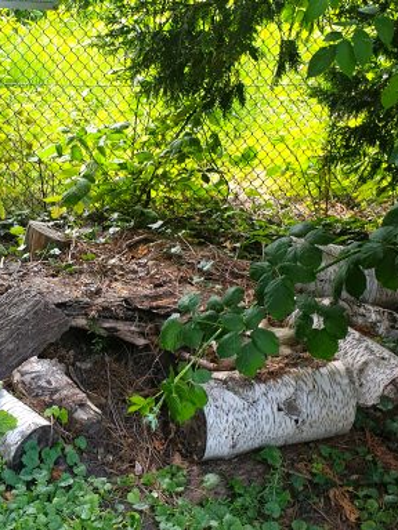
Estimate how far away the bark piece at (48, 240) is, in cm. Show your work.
Opposite edges: (24, 240), (71, 240)
Real span ≈ 24.9 cm
Span in pixels = 71 - 24 = 47 px
Focal length ≈ 950 px
Depth = focal length * real span / span in pixels = 950 * 24.9 / 47 = 503.3 cm
